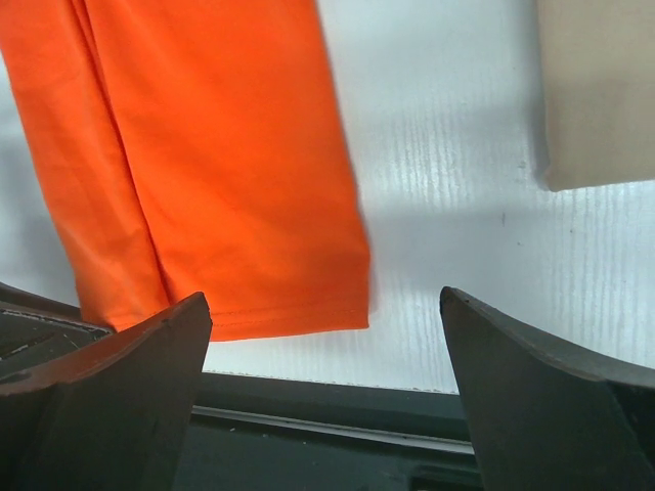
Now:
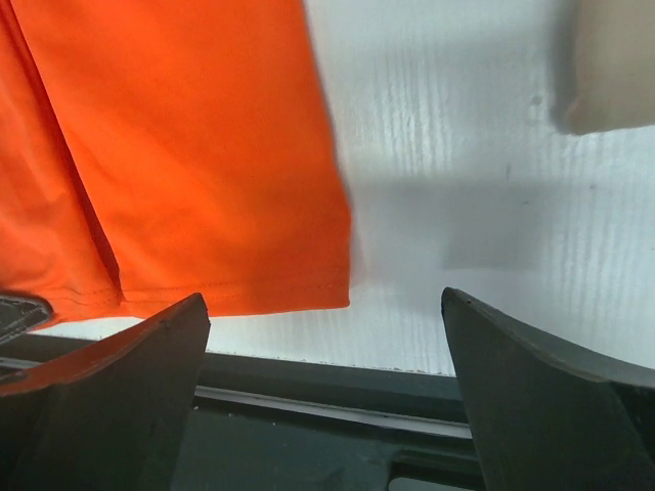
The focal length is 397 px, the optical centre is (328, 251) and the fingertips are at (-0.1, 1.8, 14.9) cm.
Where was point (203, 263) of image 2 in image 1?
[244, 291]
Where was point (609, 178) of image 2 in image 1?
[583, 224]
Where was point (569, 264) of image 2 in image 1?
[558, 294]
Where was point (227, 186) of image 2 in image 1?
[270, 228]
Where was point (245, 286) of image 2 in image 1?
[279, 311]
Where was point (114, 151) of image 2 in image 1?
[176, 199]
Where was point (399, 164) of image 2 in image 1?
[415, 211]
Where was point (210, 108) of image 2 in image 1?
[257, 165]
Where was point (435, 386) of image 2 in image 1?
[449, 405]
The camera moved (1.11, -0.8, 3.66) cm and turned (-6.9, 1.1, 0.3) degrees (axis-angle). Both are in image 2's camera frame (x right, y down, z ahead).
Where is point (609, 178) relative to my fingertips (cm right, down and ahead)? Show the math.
Same point in image 1: (583, 224)
Lens distortion: small
With the camera's turn undone = (583, 224) rotated by (6.9, -1.1, -0.3) degrees = (576, 175)
Disparity in x = 576 - 609 = -33 px
Pixels from centre = 576 - 328 = 248 px
Depth = (focal length * move right - pixels from centre * move ahead) / disparity = (397 * 1.11 - 248 * 3.66) / (-33) = (440.67 - 907.68) / (-33) = -467.01 / (-33) = 14.2 cm
Right of the camera ~ 10.3 cm
Down from the camera ~ -2.7 cm
Offset = (right, down, depth) - fingertips = (10.3, -2.7, 14.2) - (-0.1, 1.8, 14.9) = (10.4, -4.5, -0.7) cm
Would closing now pinch that exact spot? no
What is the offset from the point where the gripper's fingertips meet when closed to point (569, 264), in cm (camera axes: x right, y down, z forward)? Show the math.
Same point in image 1: (558, 294)
Lens distortion: small
With the camera's turn undone = (558, 294) rotated by (6.9, -1.1, -0.3) degrees = (547, 245)
Disparity in x = 547 - 569 = -22 px
Pixels from centre = 547 - 328 = 219 px
Depth = (focal length * move right - pixels from centre * move ahead) / disparity = (397 * 1.11 - 219 * 3.66) / (-22) = (440.67 - 801.54) / (-22) = -360.87 / (-22) = 16.4 cm
Right of the camera = (x - centre x) * depth / focal length = (569 - 328) * 16.4 / 397 = 10.0 cm
Down from the camera = (y - centre y) * depth / focal length = (264 - 251) * 16.4 / 397 = 0.5 cm
Offset = (right, down, depth) - fingertips = (10.0, 0.5, 16.4) - (-0.1, 1.8, 14.9) = (10.1, -1.3, 1.5) cm
Would closing now pinch that exact spot? no
